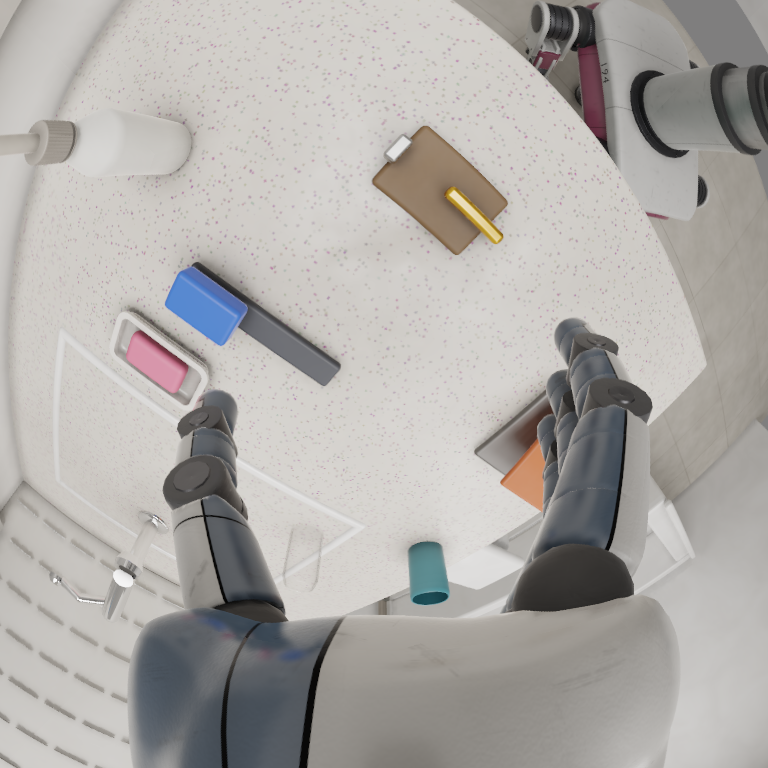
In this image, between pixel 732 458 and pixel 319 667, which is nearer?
pixel 319 667

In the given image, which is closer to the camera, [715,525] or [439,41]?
[439,41]

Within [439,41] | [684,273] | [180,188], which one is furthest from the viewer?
[684,273]

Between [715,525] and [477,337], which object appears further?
[715,525]

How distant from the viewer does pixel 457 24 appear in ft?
0.548

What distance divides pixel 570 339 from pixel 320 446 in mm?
334

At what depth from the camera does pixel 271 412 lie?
36.9 cm

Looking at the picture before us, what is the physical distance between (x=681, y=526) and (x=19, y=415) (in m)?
2.419

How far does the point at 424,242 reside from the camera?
10.91 inches

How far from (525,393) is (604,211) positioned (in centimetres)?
21.6

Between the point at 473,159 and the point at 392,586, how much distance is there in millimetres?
697

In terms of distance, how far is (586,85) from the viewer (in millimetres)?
415

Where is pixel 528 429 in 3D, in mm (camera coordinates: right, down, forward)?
(171, 54, 375)

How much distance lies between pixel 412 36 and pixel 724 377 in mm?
2396

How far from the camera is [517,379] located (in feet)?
1.150

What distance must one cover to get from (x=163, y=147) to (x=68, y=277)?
23.1 cm

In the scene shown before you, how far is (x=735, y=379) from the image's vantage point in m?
1.351

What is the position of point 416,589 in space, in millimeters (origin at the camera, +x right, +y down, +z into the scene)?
(48, 303, 437)

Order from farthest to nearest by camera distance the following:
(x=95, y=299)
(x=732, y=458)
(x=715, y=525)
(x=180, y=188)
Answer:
(x=732, y=458), (x=715, y=525), (x=95, y=299), (x=180, y=188)

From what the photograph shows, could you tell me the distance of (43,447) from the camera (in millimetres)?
416

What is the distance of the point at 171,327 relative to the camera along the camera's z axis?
311 millimetres

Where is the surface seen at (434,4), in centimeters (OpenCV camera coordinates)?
(4.3, -32.5, 15.6)

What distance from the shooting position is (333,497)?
1.456 feet
